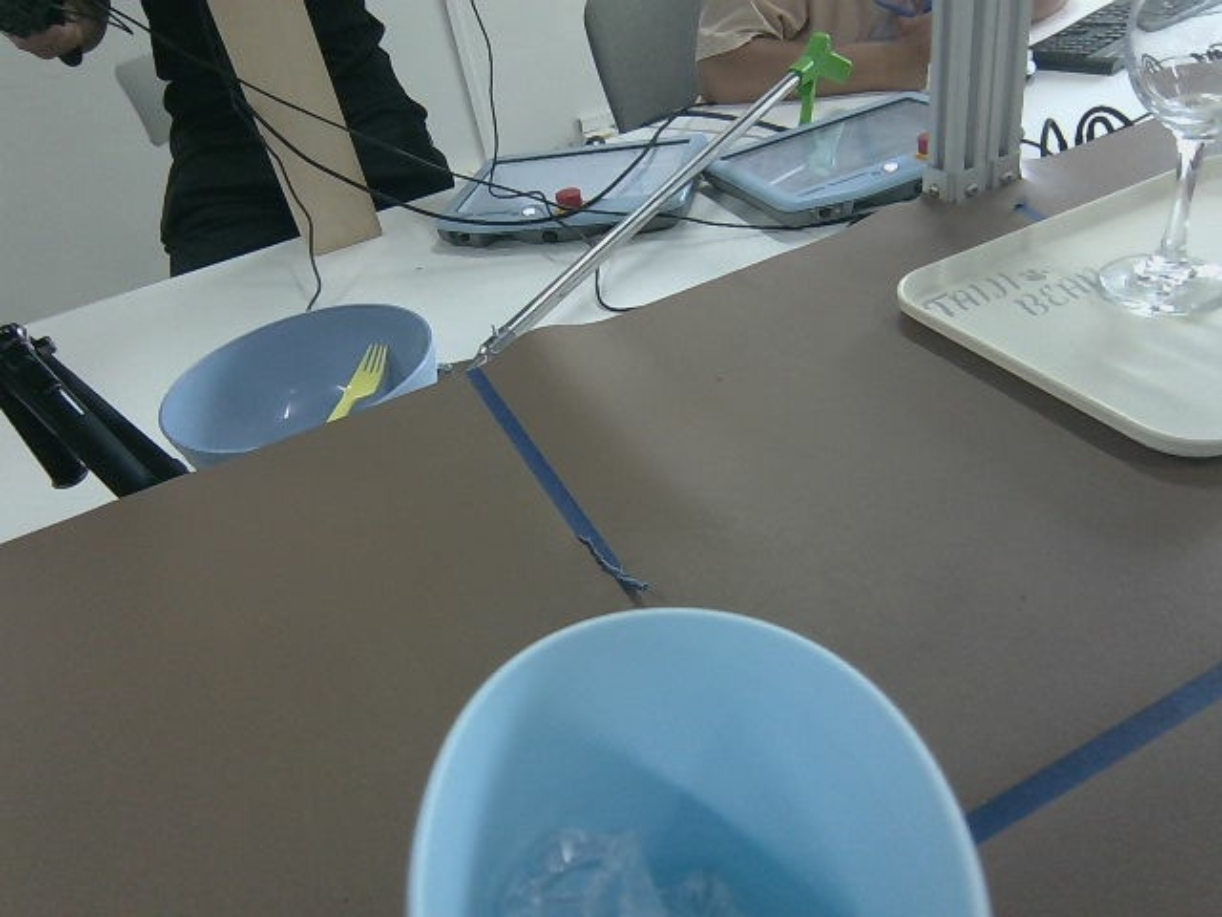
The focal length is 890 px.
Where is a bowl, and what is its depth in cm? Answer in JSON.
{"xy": [270, 386], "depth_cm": 68.9}
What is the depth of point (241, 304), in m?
0.98
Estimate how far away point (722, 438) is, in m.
0.47
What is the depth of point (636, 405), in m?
0.51
